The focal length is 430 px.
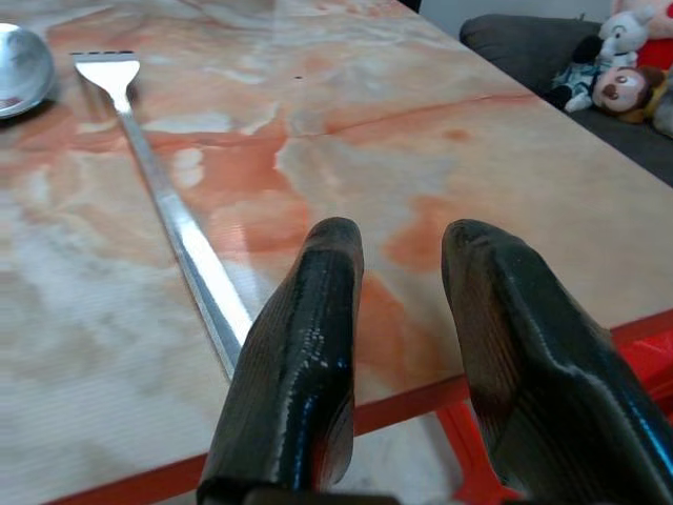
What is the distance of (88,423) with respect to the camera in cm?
9.3

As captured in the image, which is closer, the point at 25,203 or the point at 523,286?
the point at 523,286

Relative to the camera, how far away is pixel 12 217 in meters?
0.137

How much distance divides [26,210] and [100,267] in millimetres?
40

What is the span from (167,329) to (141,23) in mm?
282

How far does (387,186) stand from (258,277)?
73 millimetres

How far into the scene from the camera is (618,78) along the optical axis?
1.023 metres

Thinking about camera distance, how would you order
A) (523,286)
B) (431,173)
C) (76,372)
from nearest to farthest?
(523,286)
(76,372)
(431,173)

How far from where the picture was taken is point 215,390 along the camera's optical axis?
100 millimetres

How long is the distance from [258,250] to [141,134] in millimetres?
87

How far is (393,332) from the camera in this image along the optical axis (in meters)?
0.116

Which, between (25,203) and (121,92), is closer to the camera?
(25,203)

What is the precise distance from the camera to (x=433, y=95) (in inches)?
9.51

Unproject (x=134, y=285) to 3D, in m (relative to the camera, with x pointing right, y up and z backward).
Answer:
(-0.058, -0.011, -0.122)

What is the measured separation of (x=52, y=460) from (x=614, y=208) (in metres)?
0.204

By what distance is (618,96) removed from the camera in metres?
1.020

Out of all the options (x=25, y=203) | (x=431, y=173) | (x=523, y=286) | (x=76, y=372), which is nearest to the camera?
(x=523, y=286)

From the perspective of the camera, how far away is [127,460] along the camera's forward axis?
8.9 centimetres

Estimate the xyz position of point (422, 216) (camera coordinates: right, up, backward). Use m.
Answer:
(0.032, 0.012, -0.161)

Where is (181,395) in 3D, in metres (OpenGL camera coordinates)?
(-0.036, -0.035, -0.099)

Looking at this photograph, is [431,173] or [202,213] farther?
[431,173]

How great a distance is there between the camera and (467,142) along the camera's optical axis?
214 mm

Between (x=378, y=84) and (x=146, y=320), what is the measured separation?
190mm
